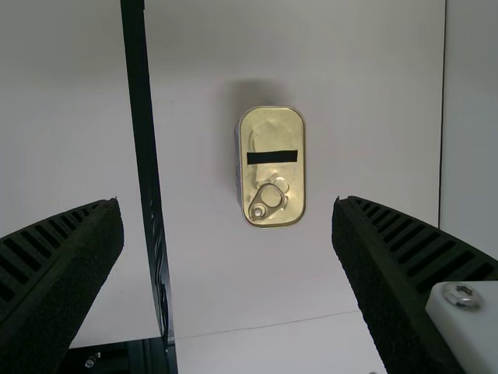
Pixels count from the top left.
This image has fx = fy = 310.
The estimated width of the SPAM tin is 5.8 centimetres.
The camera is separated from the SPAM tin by 25.3 centimetres.
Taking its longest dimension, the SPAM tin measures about 10.0 centimetres.
